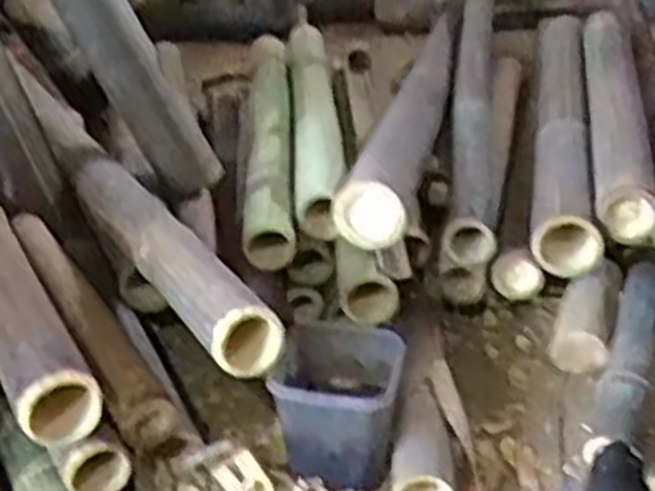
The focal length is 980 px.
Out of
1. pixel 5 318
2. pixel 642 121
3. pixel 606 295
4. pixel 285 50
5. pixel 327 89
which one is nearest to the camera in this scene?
pixel 5 318

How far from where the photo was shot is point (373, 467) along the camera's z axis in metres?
0.899

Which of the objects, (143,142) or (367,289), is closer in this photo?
(367,289)

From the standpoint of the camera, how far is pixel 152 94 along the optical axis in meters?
1.141

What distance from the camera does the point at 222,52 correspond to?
1952mm

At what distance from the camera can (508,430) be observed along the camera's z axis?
0.968 metres

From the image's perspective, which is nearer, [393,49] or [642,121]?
[642,121]

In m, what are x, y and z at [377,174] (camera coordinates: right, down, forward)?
(0.049, -0.070, 0.963)

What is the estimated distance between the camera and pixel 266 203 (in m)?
1.106

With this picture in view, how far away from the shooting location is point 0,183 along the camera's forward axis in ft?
3.896

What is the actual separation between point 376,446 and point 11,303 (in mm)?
354

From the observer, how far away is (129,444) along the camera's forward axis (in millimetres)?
871

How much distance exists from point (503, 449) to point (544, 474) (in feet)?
0.158

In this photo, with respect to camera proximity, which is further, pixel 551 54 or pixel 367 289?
pixel 551 54

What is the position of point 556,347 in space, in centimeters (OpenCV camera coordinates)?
(24.6, 10.9, 104.6)

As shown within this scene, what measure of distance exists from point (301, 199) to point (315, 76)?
15.70 inches

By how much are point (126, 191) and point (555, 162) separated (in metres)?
0.482

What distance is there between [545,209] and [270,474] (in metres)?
0.401

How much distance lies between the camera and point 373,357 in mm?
923

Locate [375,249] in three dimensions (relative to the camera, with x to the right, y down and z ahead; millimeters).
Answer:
(49, 4, 1014)

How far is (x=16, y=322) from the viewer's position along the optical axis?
2.806 ft

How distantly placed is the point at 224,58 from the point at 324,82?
1.833 ft

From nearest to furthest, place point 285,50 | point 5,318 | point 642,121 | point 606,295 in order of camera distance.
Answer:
point 5,318 → point 606,295 → point 642,121 → point 285,50
